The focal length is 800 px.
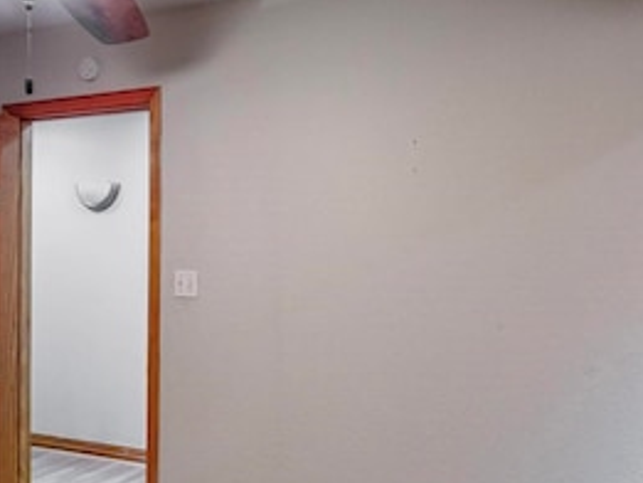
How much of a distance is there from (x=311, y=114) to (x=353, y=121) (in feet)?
0.51

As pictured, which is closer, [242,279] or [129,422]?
[242,279]

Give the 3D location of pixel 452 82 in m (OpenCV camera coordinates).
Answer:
(0.41, -0.52, 2.78)

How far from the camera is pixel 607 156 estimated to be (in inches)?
104

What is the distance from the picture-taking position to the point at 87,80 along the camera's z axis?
10.5ft

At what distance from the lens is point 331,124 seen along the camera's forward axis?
2902 mm

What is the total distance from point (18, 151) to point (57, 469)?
227 cm

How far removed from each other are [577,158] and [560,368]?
646mm

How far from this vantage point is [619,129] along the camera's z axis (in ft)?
8.61

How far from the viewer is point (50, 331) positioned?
16.8 feet

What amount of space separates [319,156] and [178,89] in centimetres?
64

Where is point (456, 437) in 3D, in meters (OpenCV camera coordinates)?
(0.42, 0.64, 2.76)

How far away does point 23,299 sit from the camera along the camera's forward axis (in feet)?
11.2

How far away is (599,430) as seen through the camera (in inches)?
103

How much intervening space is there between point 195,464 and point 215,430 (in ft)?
0.56

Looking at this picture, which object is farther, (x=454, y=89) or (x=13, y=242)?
(x=13, y=242)

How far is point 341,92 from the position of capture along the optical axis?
2888 mm

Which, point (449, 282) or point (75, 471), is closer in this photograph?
point (449, 282)

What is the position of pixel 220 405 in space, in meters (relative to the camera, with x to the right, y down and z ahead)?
(-0.39, 0.62, 3.01)

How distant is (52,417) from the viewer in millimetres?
5145

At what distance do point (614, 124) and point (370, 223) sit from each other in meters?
0.78

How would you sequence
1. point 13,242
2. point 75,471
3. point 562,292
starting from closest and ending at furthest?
1. point 562,292
2. point 13,242
3. point 75,471

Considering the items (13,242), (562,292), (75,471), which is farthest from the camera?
(75,471)
